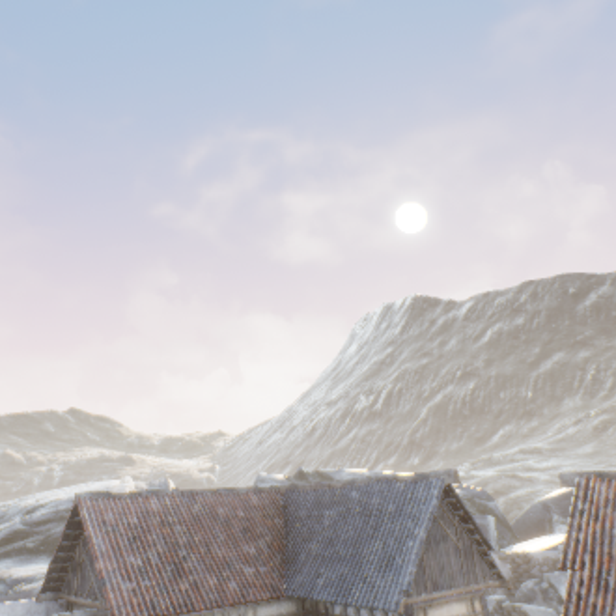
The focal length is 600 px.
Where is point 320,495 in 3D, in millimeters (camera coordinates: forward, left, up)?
(21045, -212, -6320)

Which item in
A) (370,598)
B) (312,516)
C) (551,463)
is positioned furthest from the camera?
(551,463)

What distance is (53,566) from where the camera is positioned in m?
18.7

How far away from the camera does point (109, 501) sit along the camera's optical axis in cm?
1830

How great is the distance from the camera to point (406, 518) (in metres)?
17.6

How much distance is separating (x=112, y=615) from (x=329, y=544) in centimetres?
665

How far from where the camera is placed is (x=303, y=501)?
845 inches

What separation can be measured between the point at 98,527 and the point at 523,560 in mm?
19604

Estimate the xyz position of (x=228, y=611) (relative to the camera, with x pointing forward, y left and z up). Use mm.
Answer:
(17147, 2358, -8354)

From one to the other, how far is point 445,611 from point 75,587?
10848mm

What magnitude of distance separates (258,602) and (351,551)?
120 inches

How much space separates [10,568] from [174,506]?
14340 mm

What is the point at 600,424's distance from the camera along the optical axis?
8041 cm

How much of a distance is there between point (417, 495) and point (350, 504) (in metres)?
2.59

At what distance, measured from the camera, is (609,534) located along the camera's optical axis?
1418 centimetres

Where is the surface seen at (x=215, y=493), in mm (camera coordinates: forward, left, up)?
(20967, 3366, -6370)

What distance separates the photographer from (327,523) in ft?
64.2

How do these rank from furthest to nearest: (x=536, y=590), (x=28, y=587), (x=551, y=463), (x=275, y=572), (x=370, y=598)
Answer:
(x=551, y=463)
(x=536, y=590)
(x=28, y=587)
(x=275, y=572)
(x=370, y=598)

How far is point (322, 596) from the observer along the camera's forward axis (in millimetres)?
17347

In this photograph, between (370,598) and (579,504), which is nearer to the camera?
(579,504)

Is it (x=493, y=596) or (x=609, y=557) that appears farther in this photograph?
(x=493, y=596)

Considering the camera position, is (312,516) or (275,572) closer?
(275,572)

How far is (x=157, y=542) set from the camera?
702 inches
